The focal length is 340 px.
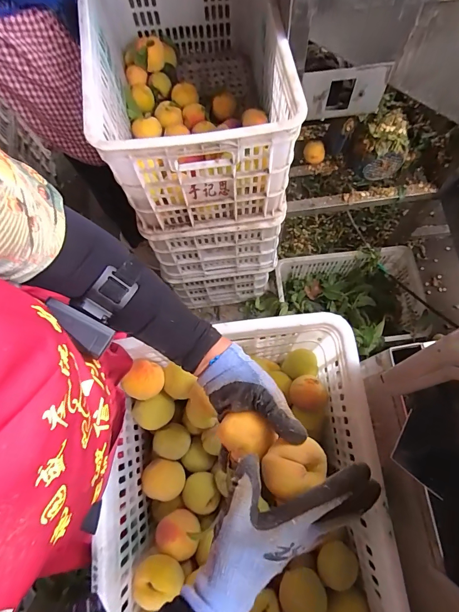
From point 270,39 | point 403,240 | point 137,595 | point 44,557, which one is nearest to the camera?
point 44,557

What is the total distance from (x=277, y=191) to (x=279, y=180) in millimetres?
35

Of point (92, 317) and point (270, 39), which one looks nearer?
point (92, 317)

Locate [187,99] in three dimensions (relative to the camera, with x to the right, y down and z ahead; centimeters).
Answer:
(-9.5, -48.9, 86.2)

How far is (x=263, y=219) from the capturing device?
32.49 inches

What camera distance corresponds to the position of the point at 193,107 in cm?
86.2

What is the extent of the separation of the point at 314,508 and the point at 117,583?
0.943ft

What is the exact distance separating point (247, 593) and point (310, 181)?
1699 millimetres

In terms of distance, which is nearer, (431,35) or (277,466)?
(277,466)

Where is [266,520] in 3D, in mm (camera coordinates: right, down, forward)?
(34, 194, 294)

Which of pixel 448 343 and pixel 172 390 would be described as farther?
pixel 172 390

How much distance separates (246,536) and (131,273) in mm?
271

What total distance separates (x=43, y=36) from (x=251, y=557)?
0.901m

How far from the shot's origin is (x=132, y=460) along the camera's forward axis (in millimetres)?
518

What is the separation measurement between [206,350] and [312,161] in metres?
1.002

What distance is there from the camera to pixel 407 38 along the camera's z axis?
0.661 m

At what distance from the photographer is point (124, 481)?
46.9 cm

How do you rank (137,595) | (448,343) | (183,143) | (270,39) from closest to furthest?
(448,343), (137,595), (183,143), (270,39)

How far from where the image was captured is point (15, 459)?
215mm

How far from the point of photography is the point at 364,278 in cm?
142.5

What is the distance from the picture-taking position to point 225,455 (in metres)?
0.388

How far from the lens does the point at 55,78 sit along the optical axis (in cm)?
74.6

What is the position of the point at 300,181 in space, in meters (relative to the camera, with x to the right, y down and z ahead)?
(0.360, -0.604, 1.702)
